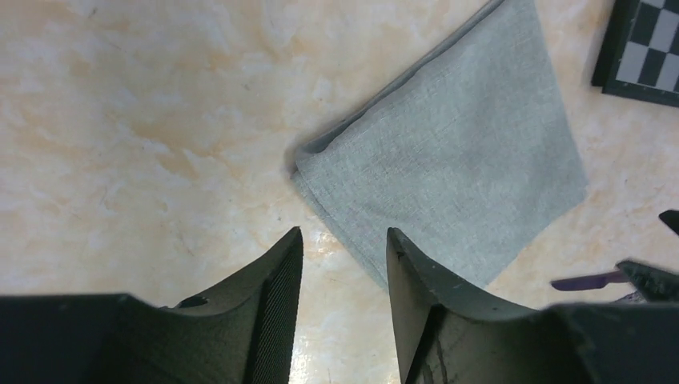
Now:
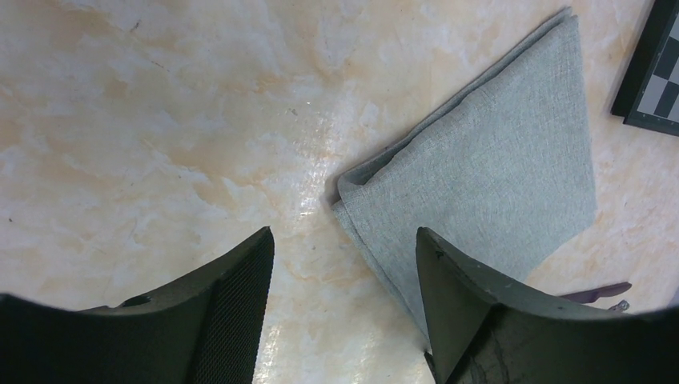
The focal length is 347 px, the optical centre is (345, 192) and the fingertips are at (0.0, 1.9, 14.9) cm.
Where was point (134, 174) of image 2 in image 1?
[102, 145]
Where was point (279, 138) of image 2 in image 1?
[234, 111]
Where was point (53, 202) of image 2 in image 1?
[30, 169]
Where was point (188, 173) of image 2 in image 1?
[150, 144]
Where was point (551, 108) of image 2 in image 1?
[516, 78]
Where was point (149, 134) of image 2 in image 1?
[112, 108]
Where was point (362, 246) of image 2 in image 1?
[325, 216]
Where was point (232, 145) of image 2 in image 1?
[190, 118]
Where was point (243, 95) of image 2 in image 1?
[196, 72]
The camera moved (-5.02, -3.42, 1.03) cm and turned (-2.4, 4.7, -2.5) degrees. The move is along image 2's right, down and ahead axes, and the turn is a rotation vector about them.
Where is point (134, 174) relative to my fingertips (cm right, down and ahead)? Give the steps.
Same point in image 1: (102, 145)
Lens distortion: small
Without the rotation = (102, 145) rotated by (2.4, -4.7, 2.5) degrees = (58, 115)
Parallax in x = 58 - 134 = -76 px
Pixels from centre = 58 - 345 = -287 px
Depth = (focal length * move right - pixels from centre * move ahead) / parallax = (347 * (-5.02) - (-287) * 1.03) / (-76) = (-1741.94 - (-295.61)) / (-76) = -1446.33 / (-76) = 19.0 cm
Right of the camera = (x - centre x) * depth / focal length = (134 - 345) * 19.0 / 347 = -11.6 cm
Down from the camera = (y - centre y) * depth / focal length = (174 - 192) * 19.0 / 347 = -1.0 cm
Offset = (right, down, depth) - fingertips = (-11.6, -1.0, 19.0) - (0.0, 1.9, 14.9) = (-11.6, -2.9, 4.1) cm
Between the fingers? no
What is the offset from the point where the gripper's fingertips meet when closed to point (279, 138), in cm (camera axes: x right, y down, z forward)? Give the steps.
Same point in image 1: (234, 111)
Lens distortion: small
Without the rotation = (234, 111) rotated by (2.4, -4.7, 2.5) degrees = (204, 87)
Parallax in x = 204 - 279 = -75 px
Pixels from centre = 204 - 345 = -141 px
Depth = (focal length * move right - pixels from centre * move ahead) / parallax = (347 * (-5.02) - (-141) * 1.03) / (-75) = (-1741.94 - (-145.23)) / (-75) = -1596.71 / (-75) = 21.3 cm
Right of the camera = (x - centre x) * depth / focal length = (279 - 345) * 21.3 / 347 = -4.1 cm
Down from the camera = (y - centre y) * depth / focal length = (138 - 192) * 21.3 / 347 = -3.3 cm
Offset = (right, down, depth) - fingertips = (-4.1, -3.3, 21.3) - (0.0, 1.9, 14.9) = (-4.1, -5.2, 6.4) cm
Between the fingers? no
